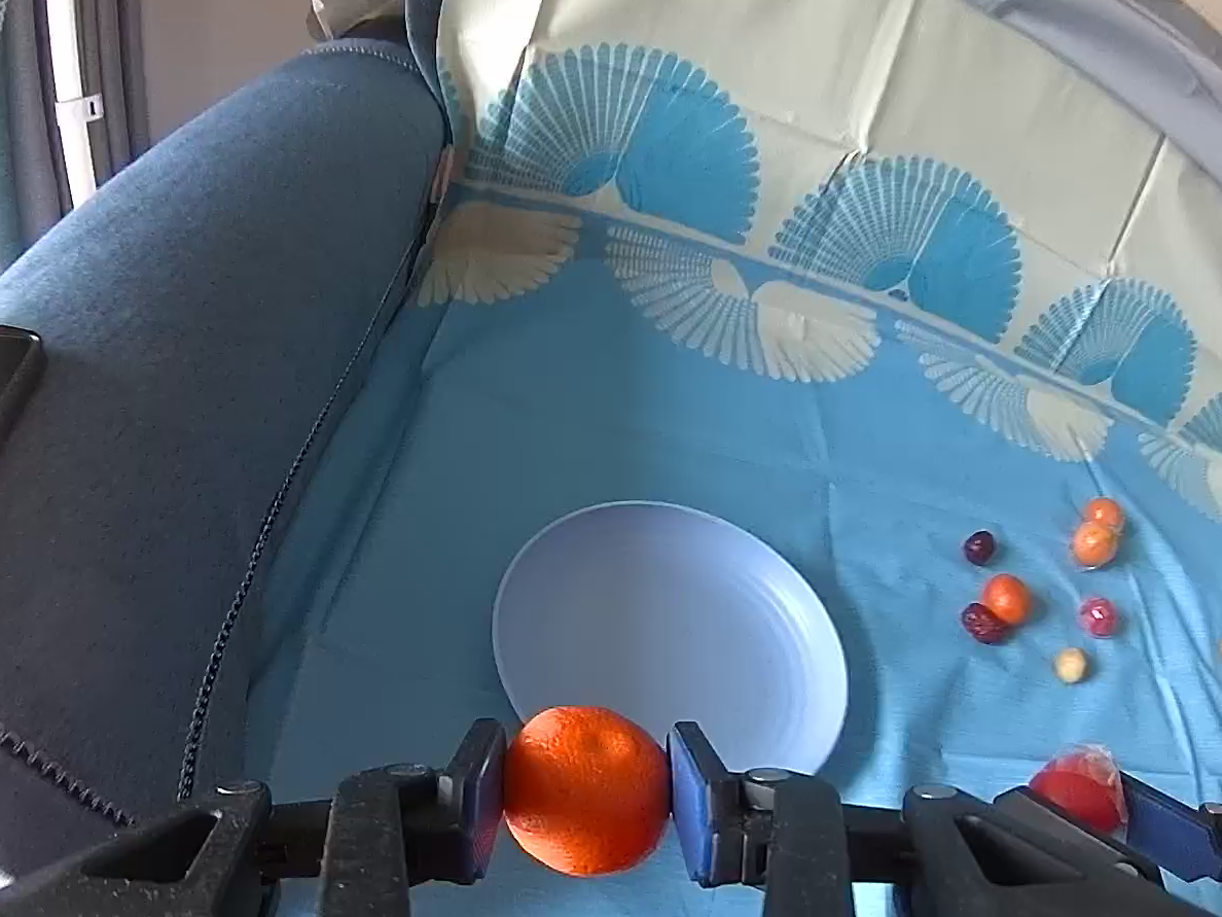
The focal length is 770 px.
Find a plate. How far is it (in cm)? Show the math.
Pixel: (661, 614)
Edges: (499, 587), (845, 671)
Apparent span = sqrt((845 - 499)^2 + (671 - 587)^2) = 356 px
True span: about 19.1 cm
Distance = focal length * true span / apparent span = 770 * 19.1 / 356 = 41.3 cm
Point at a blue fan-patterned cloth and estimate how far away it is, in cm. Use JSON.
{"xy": [592, 341], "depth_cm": 56.8}
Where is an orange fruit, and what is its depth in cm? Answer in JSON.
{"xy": [587, 782], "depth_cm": 12.8}
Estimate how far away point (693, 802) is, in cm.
11.4
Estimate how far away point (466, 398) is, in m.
0.493
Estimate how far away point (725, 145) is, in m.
0.584
